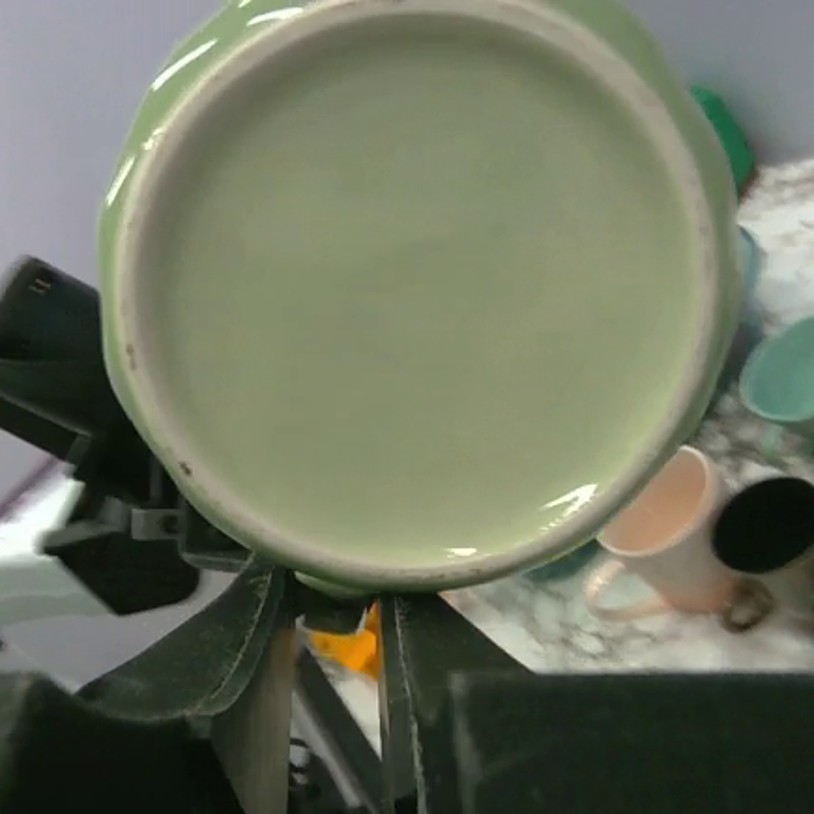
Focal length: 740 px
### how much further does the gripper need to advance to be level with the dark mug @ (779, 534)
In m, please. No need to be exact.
0.17 m

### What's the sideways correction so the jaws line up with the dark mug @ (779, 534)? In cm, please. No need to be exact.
right: 26 cm

